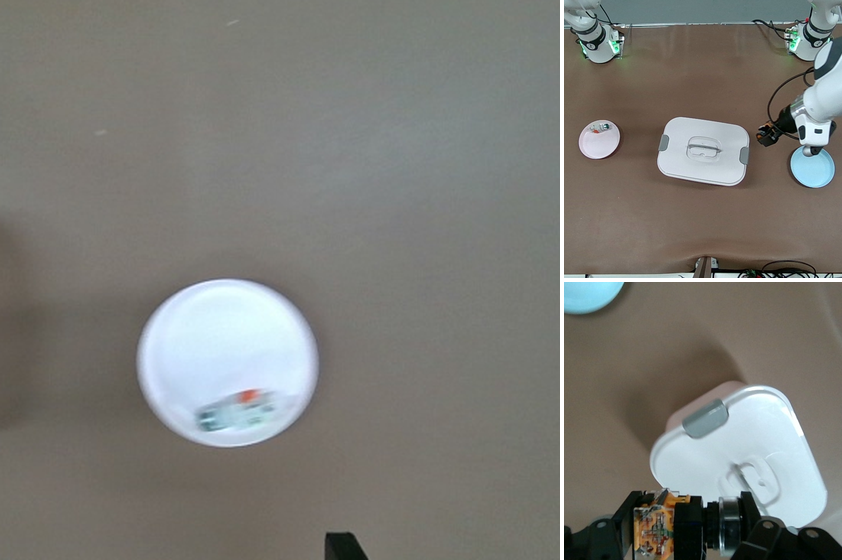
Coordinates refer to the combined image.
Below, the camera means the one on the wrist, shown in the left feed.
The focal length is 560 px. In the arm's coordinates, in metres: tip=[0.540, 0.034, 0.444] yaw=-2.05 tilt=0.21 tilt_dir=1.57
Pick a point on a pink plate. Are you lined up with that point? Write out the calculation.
Pink plate: pixel (227, 362)
Where the gripper would land: (263, 310)
Gap right in the picture ≈ -0.037 m
Gap up in the picture ≈ -0.059 m
Picture right, in the arm's axes = (cos(yaw), sin(yaw)) = (cos(-2.05), sin(-2.05)) = (-0.461, -0.887)
Picture up, in the arm's axes = (-sin(yaw), cos(yaw)) = (0.887, -0.461)
Move = gap right · picture right + gap up · picture up = -0.037 · (-0.461, -0.887) + (-0.059) · (0.887, -0.461) = (-0.035, 0.060) m
Target = tip + move = (0.540, 0.034) + (-0.035, 0.060) = (0.505, 0.094) m
Distance to move = √((-0.035)² + 0.060²) = 0.069 m
Lined up (within 0.02 m)? 0.069 ≥ 0.02, so no
